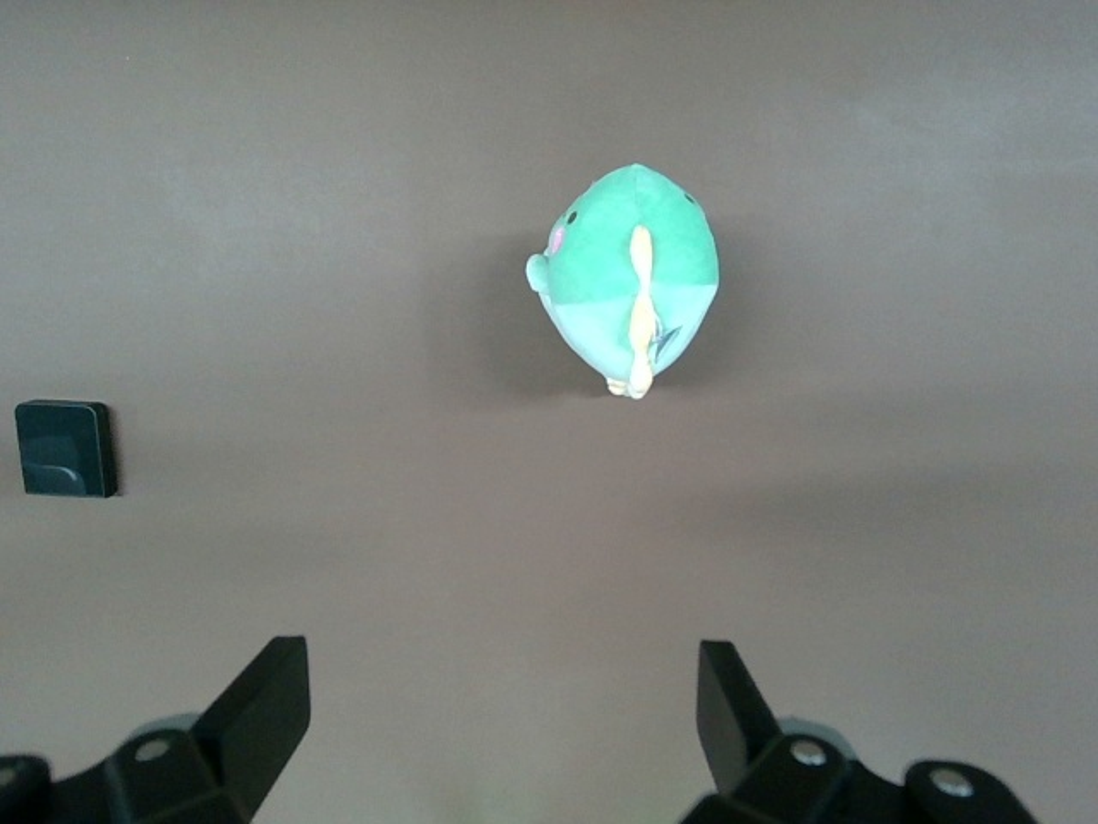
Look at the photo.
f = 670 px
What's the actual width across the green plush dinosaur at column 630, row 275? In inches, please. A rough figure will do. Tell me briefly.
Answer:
Close to 4 inches.
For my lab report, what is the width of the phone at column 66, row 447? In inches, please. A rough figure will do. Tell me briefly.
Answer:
About 3 inches, judging by the image.
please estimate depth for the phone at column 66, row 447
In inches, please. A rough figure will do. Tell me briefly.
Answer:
23 inches or so.
